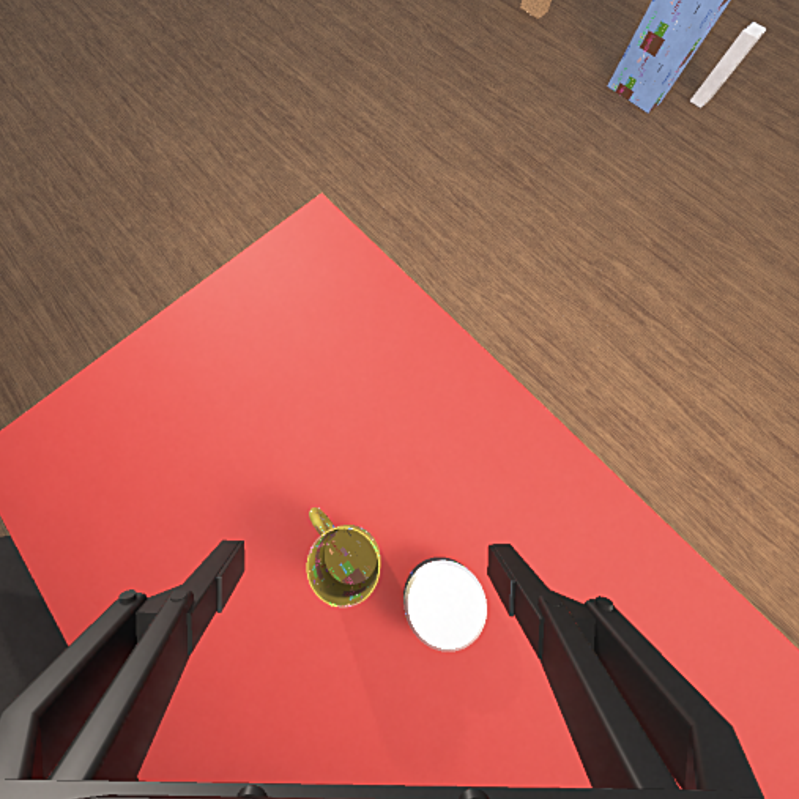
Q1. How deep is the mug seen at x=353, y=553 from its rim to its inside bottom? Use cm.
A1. 7.7 cm.

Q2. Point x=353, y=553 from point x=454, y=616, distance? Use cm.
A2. 12.4 cm.

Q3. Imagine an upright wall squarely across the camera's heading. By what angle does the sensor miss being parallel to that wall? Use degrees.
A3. 76 deg.

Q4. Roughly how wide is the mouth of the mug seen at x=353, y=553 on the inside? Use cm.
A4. 6.8 cm.

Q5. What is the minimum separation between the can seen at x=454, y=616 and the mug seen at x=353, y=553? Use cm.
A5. 3.3 cm.

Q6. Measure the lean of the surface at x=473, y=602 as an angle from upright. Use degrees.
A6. 89 deg.

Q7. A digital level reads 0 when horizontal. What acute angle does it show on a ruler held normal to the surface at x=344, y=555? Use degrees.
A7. 90 deg.

